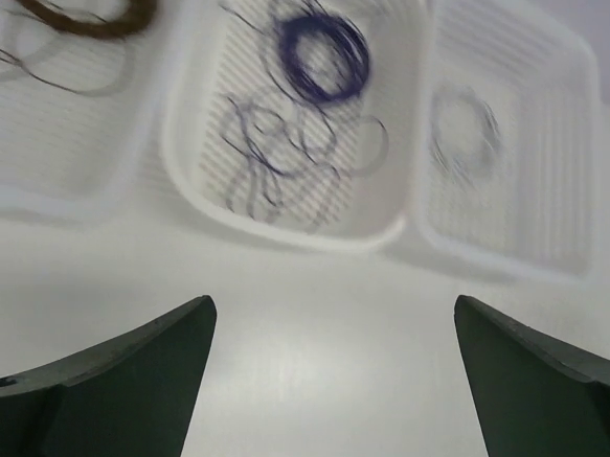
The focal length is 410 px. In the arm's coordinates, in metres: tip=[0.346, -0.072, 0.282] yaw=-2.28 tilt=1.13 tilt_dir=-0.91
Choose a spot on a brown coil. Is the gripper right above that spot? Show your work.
Brown coil: pixel (94, 16)
Where the gripper would land: (211, 334)
Offset right in the image ~ -0.129 m
Offset up in the image ~ 0.306 m
Image right, in the arm's axes = (cos(yaw), sin(yaw)) = (cos(-2.28), sin(-2.28)) = (-0.651, -0.759)
Image up, in the arm's axes = (-sin(yaw), cos(yaw)) = (0.759, -0.651)
Move = offset right * image right + offset up * image up = -0.129 * (-0.651, -0.759) + 0.306 * (0.759, -0.651) = (0.316, -0.101) m
Goal = tip + move = (0.346, -0.072) + (0.316, -0.101) = (0.662, -0.173) m
Distance to move = sqrt(0.316**2 + (-0.101)**2) = 0.332 m
Lined up (within 0.02 m)? 0.332 >= 0.02, so no
